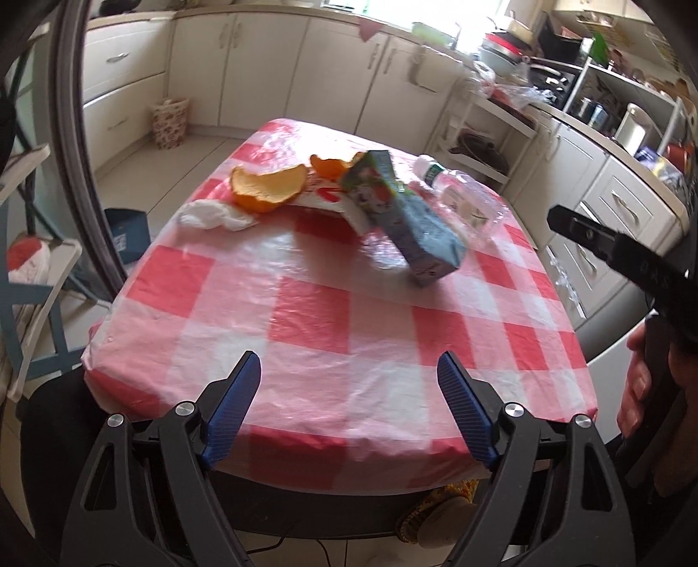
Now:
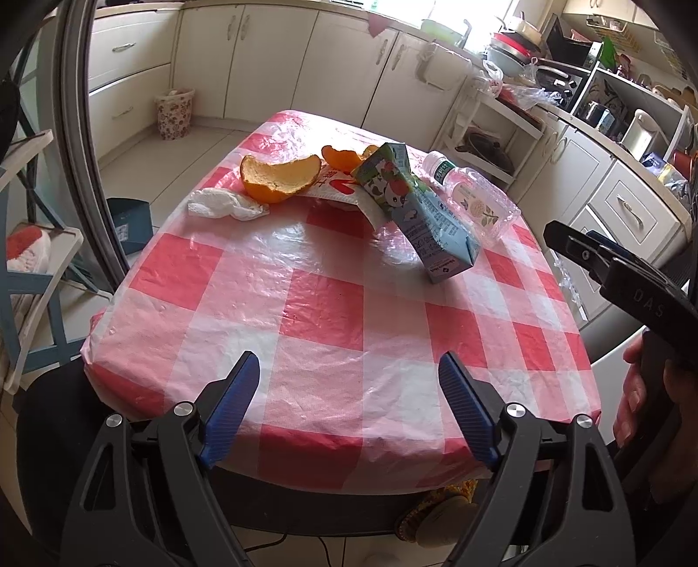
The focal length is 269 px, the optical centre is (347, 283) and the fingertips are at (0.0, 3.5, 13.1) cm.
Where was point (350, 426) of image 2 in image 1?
[335, 427]
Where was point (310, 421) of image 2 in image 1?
[296, 422]
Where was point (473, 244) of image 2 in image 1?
[459, 247]
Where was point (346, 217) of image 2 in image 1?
[334, 224]
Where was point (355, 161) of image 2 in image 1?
[340, 169]
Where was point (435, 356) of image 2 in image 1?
[421, 358]
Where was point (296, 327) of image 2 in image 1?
[284, 332]
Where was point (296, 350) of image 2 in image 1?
[283, 354]
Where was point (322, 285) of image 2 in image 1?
[309, 292]
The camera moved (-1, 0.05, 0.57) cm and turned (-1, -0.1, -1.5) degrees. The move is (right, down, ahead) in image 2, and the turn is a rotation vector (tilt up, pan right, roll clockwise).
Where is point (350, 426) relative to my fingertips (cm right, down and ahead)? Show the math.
Match in image 1: (335, 427)
Lens distortion: too large to triangulate
Depth by eye ≈ 13.3 cm
Right of the camera ≈ 0.2 cm
Down from the camera ≈ 7.9 cm
From the fingertips = (right, down, depth) - fingertips = (0.2, 7.9, 13.3) - (0.0, 3.5, 13.1) = (0.2, 4.4, 0.2) cm
If I closed now, would that point be between the fingertips? no
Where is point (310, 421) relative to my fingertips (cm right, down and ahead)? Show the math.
Match in image 1: (296, 422)
Lens distortion: too large to triangulate
Depth by eye ≈ 12.8 cm
Right of the camera ≈ -2.0 cm
Down from the camera ≈ 7.3 cm
From the fingertips = (right, down, depth) - fingertips = (-2.0, 7.3, 12.8) - (0.0, 3.5, 13.1) = (-2.0, 3.8, -0.3) cm
If I closed now, would that point be between the fingertips? no
